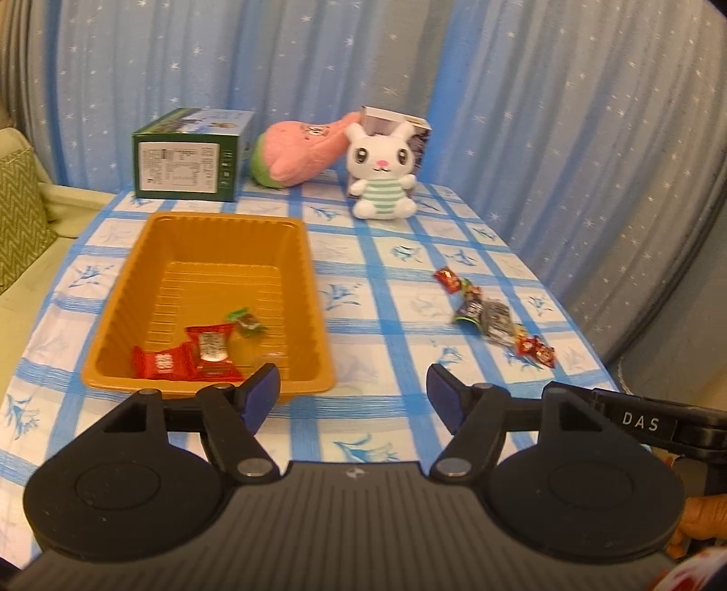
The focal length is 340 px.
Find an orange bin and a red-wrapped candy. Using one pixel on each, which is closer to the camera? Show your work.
Orange bin: pixel (190, 269), depth ~ 41.8 cm
Red-wrapped candy: pixel (445, 276), depth ~ 51.5 cm
Compare the depths: 41.8 < 51.5
Closer to the camera: orange bin
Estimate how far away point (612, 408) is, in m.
0.136
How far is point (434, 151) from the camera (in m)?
0.866
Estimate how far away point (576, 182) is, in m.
0.848
